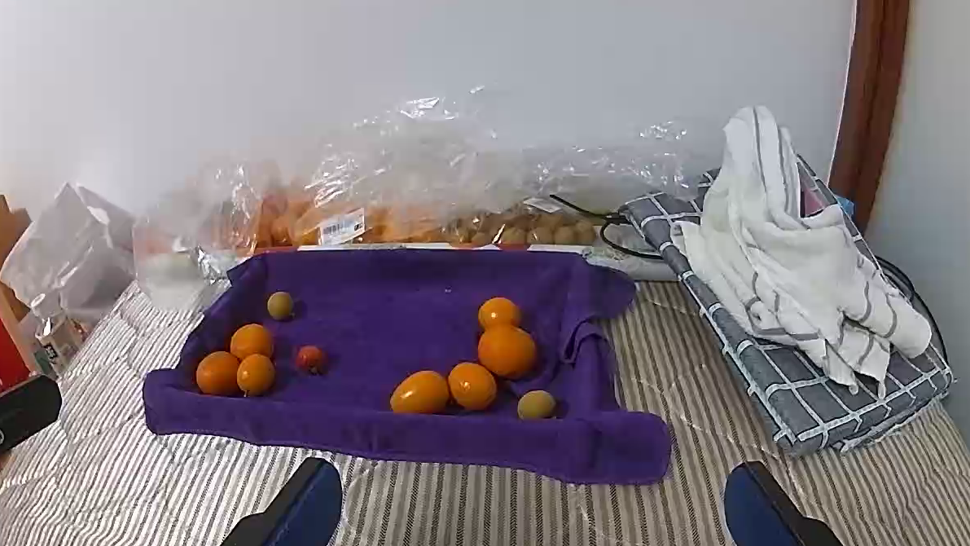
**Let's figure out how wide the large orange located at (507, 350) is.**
42 mm

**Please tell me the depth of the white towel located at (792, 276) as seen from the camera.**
357 mm

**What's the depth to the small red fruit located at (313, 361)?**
371 mm

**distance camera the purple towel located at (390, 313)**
440 mm

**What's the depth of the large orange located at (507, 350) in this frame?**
358 mm

